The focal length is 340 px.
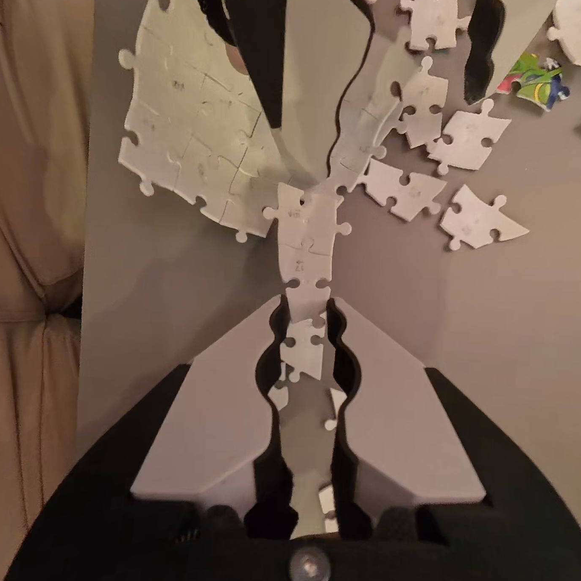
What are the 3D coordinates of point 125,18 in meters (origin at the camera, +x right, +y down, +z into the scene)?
(-0.082, -0.134, 0.196)

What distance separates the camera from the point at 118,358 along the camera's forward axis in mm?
185

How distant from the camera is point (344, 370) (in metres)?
0.102

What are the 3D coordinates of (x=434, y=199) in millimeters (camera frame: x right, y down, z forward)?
(75, -46, 181)

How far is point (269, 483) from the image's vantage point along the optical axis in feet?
0.228

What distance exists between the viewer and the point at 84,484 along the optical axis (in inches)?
2.45

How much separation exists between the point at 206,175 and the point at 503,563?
0.553 feet

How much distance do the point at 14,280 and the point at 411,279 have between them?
10.53 inches

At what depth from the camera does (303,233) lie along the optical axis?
0.160 m

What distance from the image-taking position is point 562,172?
17.8cm

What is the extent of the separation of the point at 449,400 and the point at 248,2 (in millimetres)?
106

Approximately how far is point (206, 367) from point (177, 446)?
0.026m

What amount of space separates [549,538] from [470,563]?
0.018m

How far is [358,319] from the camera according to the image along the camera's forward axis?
114 millimetres

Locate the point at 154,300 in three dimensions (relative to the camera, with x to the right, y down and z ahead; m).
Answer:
(-0.071, 0.007, 0.186)

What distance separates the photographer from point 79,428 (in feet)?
0.598

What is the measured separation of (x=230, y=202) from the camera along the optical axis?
17.3cm
